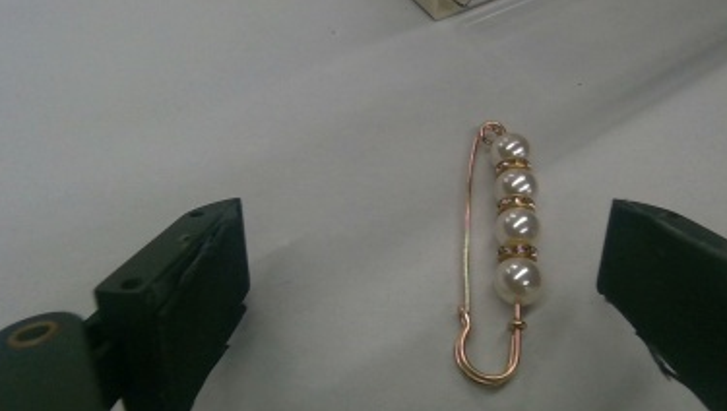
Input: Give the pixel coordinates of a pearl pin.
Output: x=497, y=262
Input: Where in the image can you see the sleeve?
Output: I don't see the sleeve anywhere in the frame.
